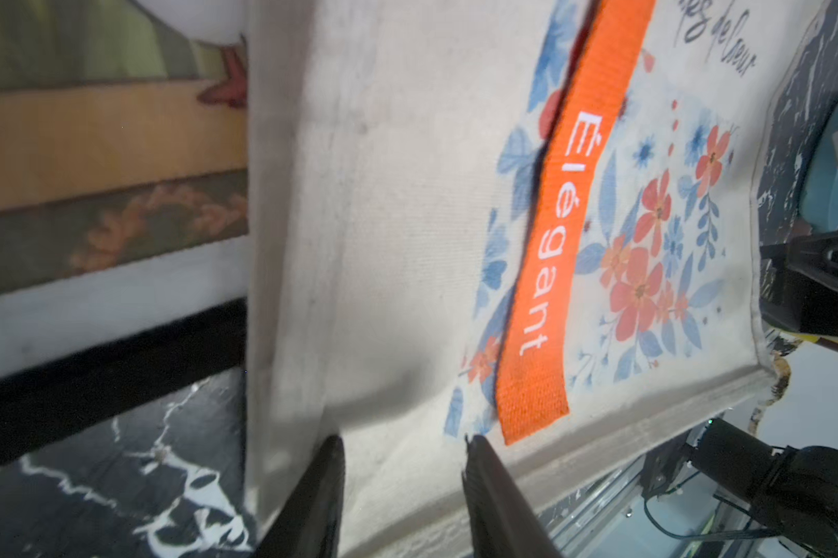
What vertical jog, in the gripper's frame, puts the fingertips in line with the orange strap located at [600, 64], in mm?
The up/down move of the end effector in its own frame that lines it up with the orange strap located at [600, 64] is 90 millimetres up.
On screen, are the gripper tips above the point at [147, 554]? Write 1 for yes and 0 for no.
1.
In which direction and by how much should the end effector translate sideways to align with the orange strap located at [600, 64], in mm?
Roughly 58 millimetres to the right for the orange strap located at [600, 64].
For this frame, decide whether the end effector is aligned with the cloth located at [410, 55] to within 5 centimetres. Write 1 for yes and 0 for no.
0
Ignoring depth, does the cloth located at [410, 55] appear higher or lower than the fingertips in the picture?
In the picture, the cloth located at [410, 55] appears higher than the fingertips.
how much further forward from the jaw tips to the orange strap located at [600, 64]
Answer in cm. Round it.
The orange strap located at [600, 64]: 6 centimetres.
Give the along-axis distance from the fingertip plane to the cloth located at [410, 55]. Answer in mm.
That'd be 21 millimetres.
